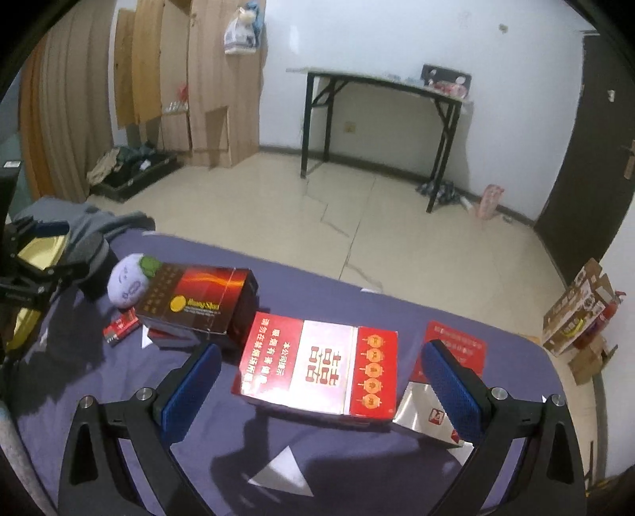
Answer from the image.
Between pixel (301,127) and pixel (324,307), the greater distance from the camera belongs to pixel (301,127).
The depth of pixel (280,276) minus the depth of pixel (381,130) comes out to -1.2 metres.
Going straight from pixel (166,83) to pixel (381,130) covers 1.7 metres.
